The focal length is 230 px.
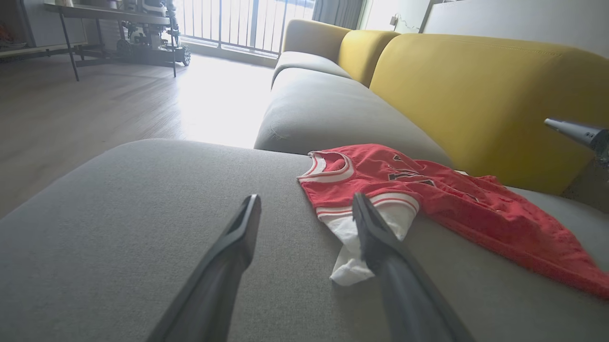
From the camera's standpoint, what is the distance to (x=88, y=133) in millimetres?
1014

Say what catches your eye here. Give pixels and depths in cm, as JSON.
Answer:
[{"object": "mustard-yellow upholstered backrest", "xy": [476, 95], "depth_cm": 65.5}]

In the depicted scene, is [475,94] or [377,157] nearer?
[377,157]

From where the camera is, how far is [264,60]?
3113mm

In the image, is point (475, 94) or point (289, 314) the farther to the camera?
point (475, 94)

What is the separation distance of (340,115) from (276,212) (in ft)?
1.69

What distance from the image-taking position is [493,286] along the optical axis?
0.746ft

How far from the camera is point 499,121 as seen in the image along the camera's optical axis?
1.892 ft

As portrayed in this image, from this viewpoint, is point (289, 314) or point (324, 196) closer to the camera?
point (289, 314)

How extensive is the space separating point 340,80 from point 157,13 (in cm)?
199.1

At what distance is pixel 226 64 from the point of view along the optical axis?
2.75 m

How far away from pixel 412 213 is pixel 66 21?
9.437 ft

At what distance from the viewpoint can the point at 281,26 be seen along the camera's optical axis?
3076 millimetres

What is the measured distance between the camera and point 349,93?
1.02m

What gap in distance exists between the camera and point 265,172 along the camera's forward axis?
34.5 cm

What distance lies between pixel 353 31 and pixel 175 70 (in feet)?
5.53

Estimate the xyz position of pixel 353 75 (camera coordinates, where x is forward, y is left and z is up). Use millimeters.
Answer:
(1718, -378, 664)

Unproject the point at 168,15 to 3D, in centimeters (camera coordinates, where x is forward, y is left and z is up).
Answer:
(215.4, 127.5, 142.1)
